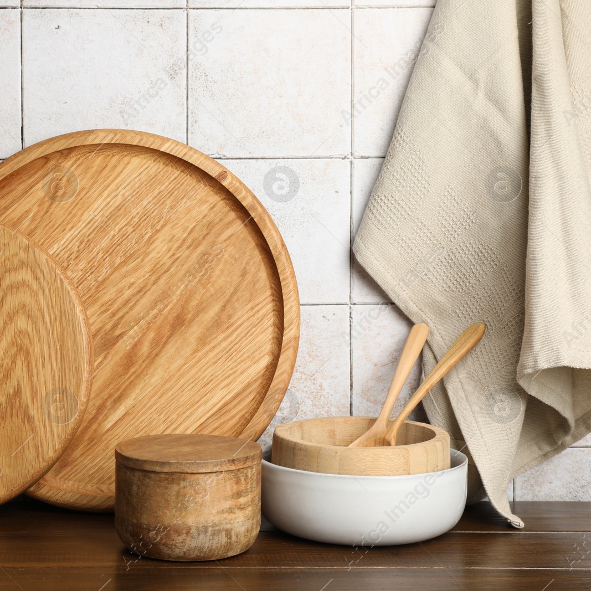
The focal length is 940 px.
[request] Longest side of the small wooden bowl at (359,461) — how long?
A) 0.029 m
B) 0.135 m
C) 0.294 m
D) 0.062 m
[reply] B
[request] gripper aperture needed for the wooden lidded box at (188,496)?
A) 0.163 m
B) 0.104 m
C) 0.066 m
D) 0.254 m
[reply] B
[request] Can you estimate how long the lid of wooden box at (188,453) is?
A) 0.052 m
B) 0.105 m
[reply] B
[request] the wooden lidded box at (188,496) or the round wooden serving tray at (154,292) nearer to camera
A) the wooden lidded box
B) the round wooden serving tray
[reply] A
